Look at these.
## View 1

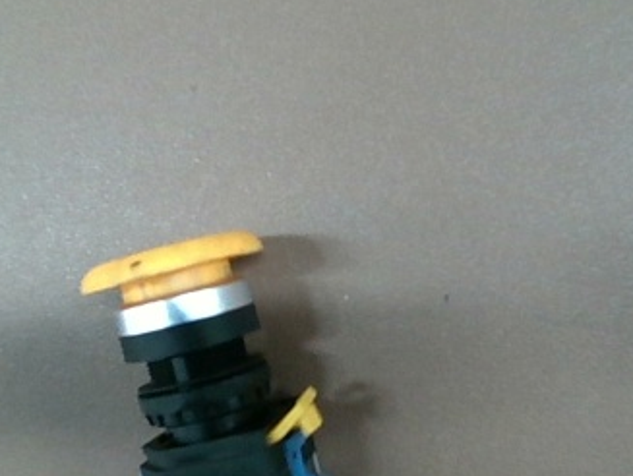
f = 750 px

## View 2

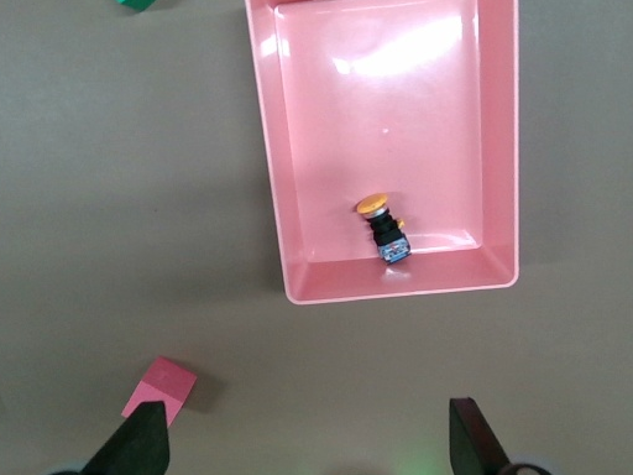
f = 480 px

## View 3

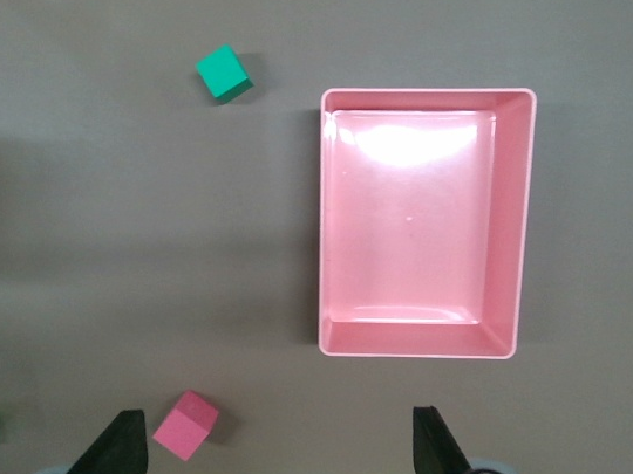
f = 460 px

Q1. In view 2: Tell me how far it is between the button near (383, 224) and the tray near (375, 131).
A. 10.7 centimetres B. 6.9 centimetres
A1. A

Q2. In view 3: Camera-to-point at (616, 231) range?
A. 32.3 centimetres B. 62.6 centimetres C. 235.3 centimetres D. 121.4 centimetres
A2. B

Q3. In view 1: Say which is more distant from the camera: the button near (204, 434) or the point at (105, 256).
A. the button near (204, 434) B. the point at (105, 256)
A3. B

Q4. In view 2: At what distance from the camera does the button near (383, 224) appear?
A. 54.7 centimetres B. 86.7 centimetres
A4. A

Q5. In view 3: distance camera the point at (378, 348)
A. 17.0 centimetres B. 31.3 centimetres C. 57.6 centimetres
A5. C

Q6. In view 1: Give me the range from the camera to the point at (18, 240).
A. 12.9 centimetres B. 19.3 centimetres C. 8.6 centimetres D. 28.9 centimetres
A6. B

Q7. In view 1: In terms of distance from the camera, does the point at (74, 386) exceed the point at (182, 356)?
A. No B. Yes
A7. B

